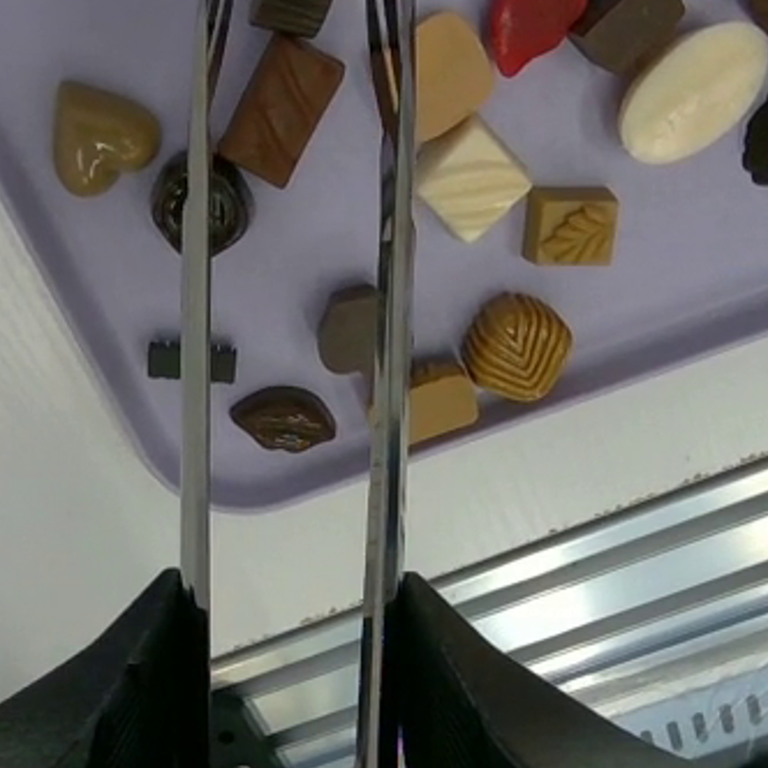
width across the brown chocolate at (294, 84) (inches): 0.7
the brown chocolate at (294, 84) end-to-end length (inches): 1.3
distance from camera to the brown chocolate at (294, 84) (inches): 8.9
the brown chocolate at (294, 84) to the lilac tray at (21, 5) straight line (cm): 7.1
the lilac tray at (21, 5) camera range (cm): 22.5
